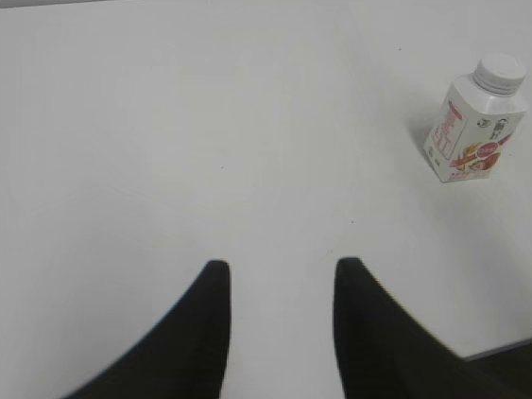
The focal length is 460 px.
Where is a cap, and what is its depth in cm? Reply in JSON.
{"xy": [498, 74], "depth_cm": 32.1}
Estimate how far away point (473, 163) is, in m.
0.37
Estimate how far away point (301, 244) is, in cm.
34.2
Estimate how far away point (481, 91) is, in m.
0.33
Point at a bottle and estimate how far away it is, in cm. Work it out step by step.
Position in the image: (472, 130)
Opposite edges: (443, 181), (511, 56)
Apparent size = √((511 − 443)² + (181 − 56)²) = 142 px
True size ≈ 10.9 cm
Depth = focal length × true size / apparent size = 460 × 10.9 / 142 = 35.3 cm
